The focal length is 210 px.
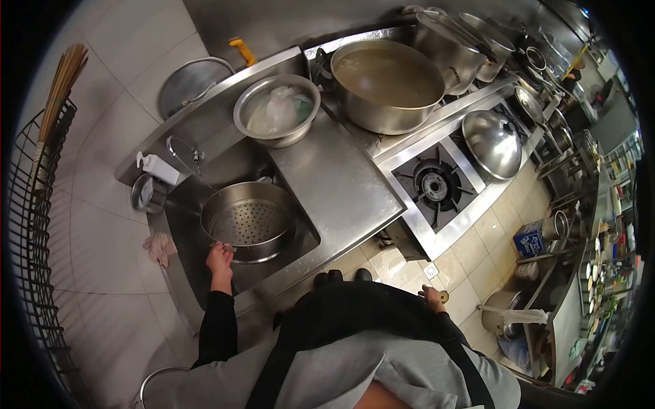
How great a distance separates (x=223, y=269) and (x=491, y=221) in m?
1.947

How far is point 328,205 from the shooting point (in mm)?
690

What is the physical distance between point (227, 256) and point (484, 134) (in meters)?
1.190

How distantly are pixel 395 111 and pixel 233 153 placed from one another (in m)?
0.798

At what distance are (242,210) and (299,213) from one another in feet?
0.953

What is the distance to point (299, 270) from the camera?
2.054 feet

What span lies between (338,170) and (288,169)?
0.175m

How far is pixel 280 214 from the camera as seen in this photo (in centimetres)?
98.6

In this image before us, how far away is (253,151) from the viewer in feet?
3.176

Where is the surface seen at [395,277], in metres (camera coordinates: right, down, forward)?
(0.481, 0.504, 1.416)

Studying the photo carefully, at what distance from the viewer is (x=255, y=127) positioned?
64.8cm

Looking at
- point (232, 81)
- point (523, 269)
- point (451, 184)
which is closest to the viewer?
point (232, 81)

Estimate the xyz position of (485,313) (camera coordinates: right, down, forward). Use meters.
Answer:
(1.234, 0.839, 1.152)

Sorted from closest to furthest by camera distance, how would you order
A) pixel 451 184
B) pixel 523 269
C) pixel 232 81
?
pixel 232 81 → pixel 451 184 → pixel 523 269

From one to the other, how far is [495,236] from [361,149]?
157.8 cm

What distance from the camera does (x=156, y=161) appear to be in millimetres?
578

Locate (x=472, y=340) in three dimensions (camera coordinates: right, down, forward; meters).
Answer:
(1.181, 1.089, 1.163)

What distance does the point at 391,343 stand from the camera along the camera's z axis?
0.701 feet

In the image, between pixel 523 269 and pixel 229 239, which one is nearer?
pixel 229 239

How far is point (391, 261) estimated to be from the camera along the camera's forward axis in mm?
1462

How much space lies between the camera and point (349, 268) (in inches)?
55.38

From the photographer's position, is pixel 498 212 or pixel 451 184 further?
pixel 498 212
